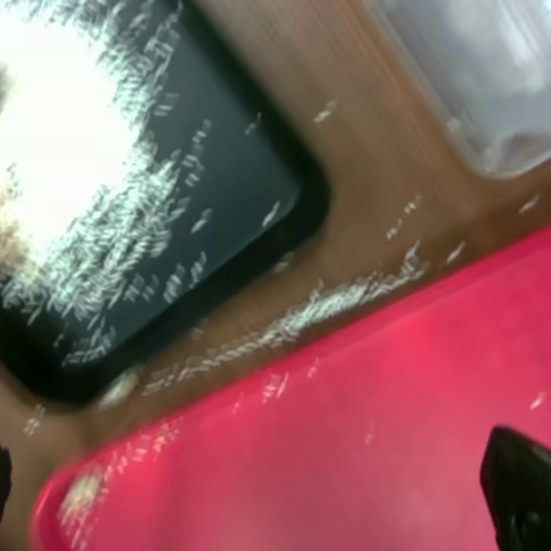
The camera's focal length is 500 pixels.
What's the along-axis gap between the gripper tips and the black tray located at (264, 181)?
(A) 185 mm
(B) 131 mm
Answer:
A
